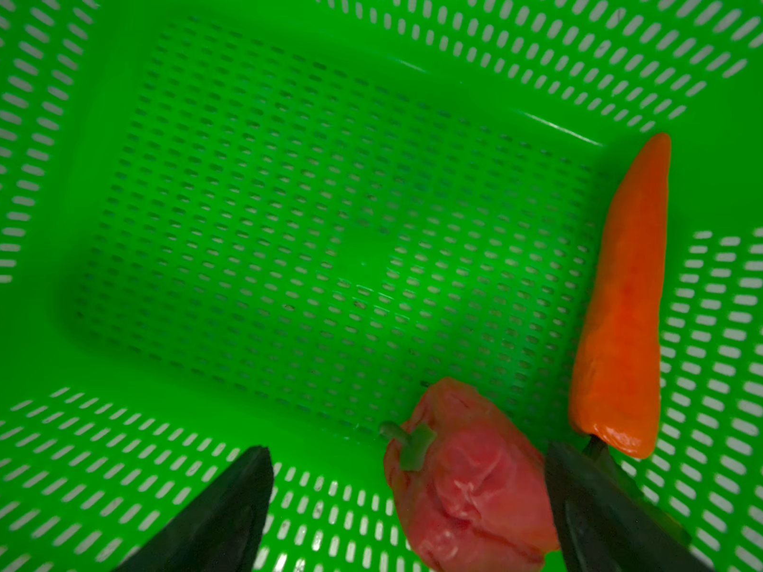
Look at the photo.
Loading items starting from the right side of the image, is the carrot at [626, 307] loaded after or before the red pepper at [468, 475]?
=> before
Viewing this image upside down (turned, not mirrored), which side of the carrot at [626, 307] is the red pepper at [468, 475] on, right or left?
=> right
